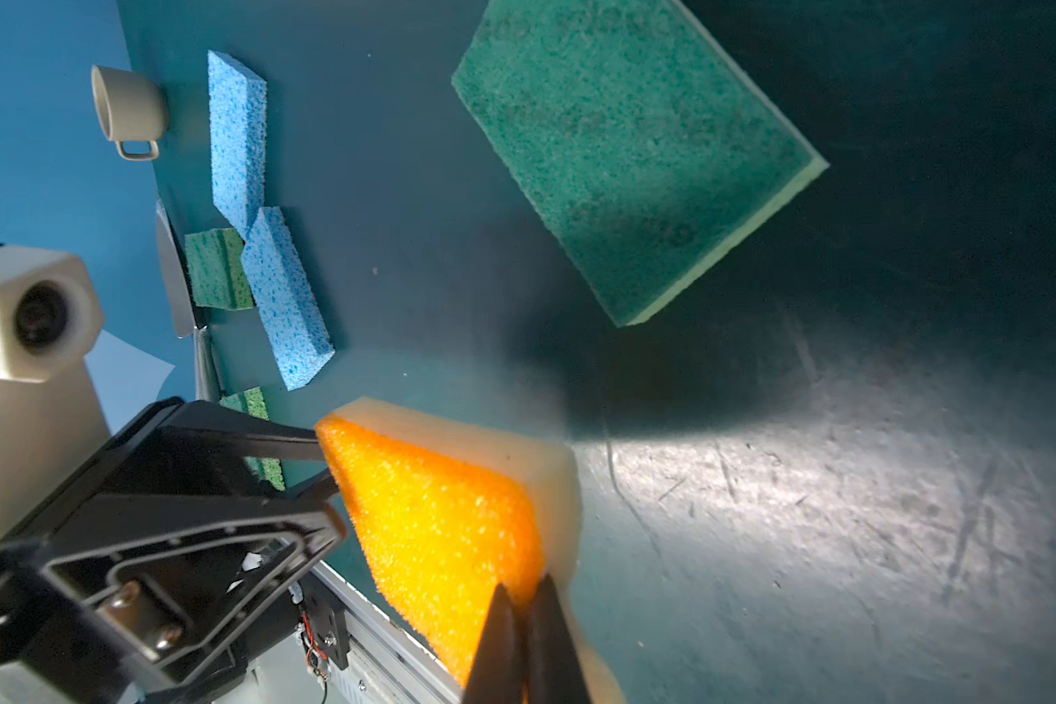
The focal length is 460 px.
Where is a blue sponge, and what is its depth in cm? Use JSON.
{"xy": [270, 260], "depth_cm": 35.8}
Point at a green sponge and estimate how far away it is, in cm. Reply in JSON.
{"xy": [653, 157], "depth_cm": 13.8}
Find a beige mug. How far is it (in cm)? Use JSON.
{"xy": [129, 97], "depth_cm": 47.4}
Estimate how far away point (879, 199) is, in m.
0.12
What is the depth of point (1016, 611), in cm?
11.6
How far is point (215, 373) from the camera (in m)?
0.57
